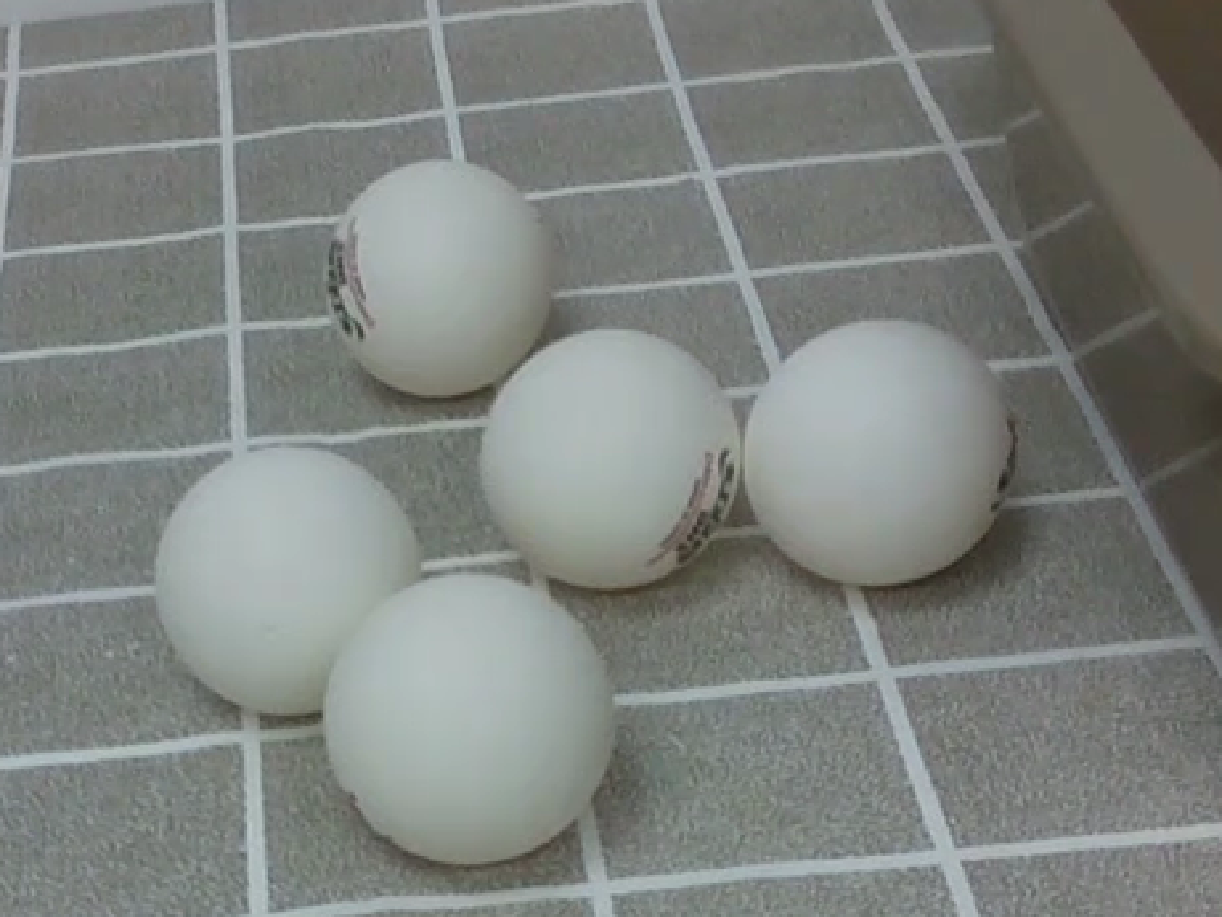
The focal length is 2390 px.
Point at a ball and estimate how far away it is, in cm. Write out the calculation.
Pixel: (608, 428)
Edge pixels: (518, 549), (701, 366)
Size in the image = √((701 − 518)² + (549 − 366)²) = 259 px
Actual size ≈ 4.0 cm
Distance = focal length × actual size ÷ size in the image = 2390 × 4.0 ÷ 259 = 36.9 cm
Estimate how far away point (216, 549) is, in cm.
33.9
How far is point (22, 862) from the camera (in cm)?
34.1
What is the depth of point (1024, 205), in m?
0.447
